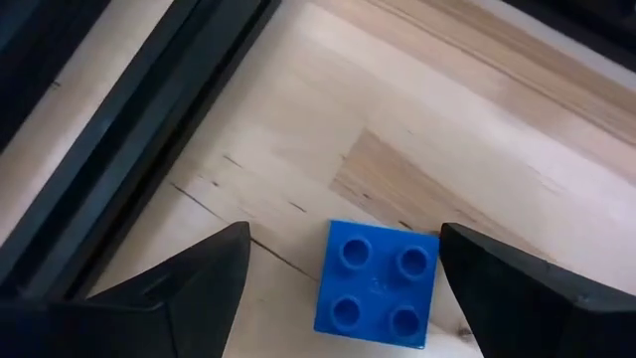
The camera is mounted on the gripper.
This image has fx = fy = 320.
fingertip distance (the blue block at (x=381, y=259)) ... 2 cm
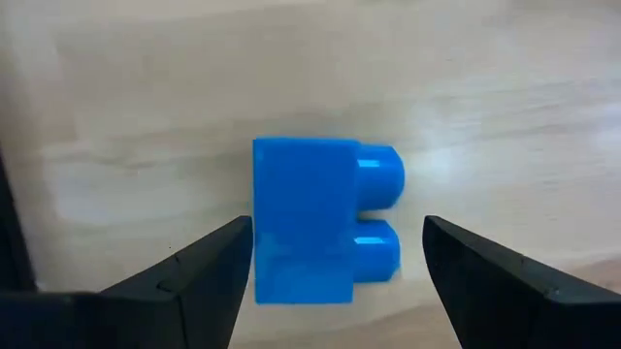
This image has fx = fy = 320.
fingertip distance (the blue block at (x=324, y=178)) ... 2 cm
